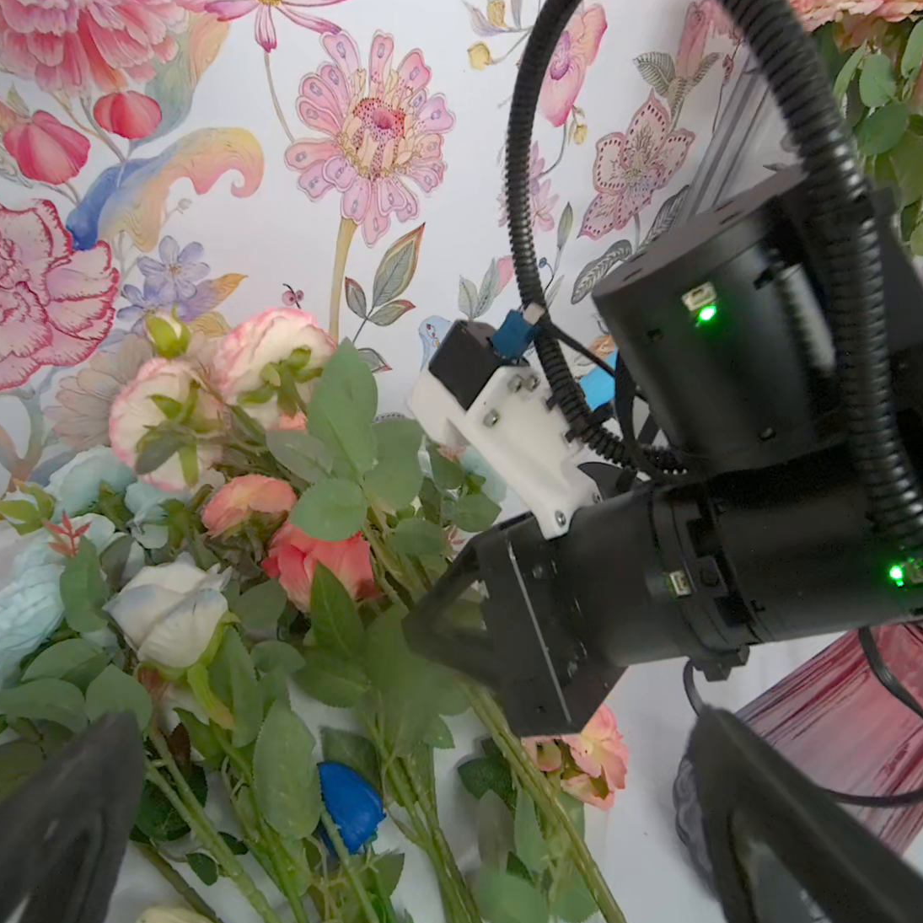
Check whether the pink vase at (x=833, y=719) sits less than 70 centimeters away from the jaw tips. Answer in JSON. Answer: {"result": true}
